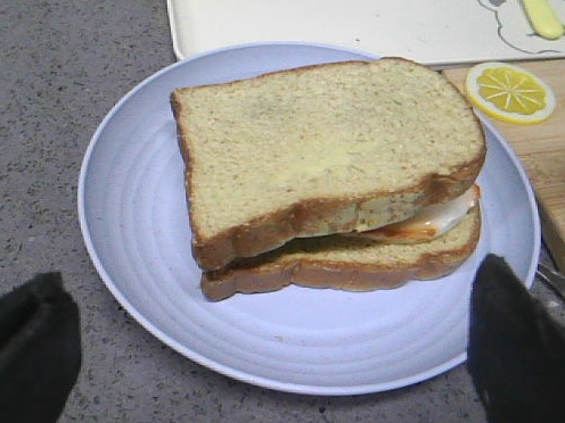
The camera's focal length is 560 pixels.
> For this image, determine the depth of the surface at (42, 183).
11.9 in or so.
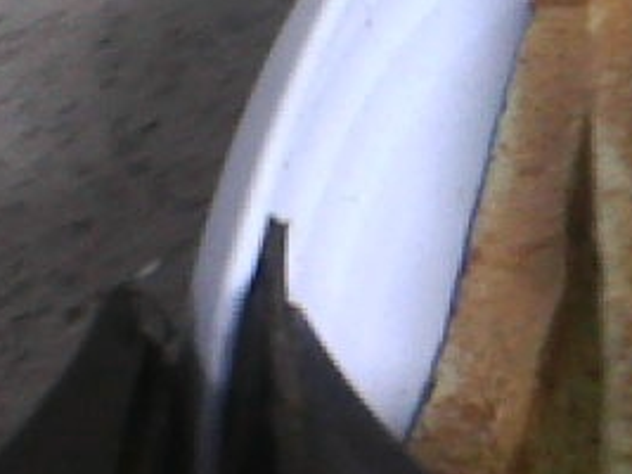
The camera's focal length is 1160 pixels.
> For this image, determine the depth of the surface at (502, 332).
6.9 in or so.
